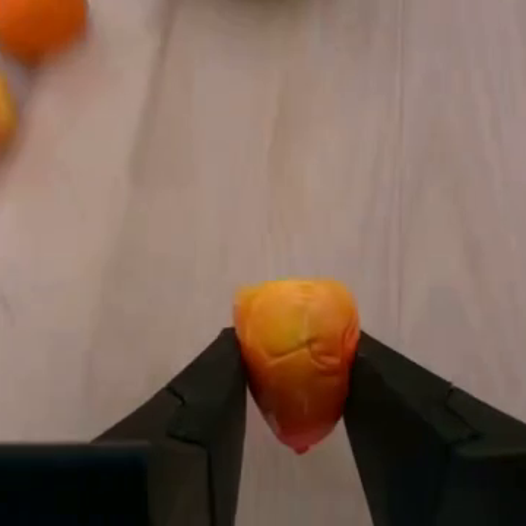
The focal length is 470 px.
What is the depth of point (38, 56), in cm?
18.4
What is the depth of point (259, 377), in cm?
9.2
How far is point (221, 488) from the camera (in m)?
0.067
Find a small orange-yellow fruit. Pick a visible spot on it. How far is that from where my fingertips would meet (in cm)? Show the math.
Where the fingertips would meet: at (289, 346), depth ~ 10.9 cm
Small orange-yellow fruit: at (295, 344), depth ~ 8.9 cm
Ahead = object depth - fingertip depth = 8.9 - 10.9 = -2.0 cm
Right of the fingertips ~ -0.1 cm
Down from the fingertips ~ -0.4 cm
Total distance = sqrt(ahead**2 + right**2 + down**2) = sqrt((-2.0)**2 + (-0.1)**2 + (-0.4)**2) = 2.0 cm
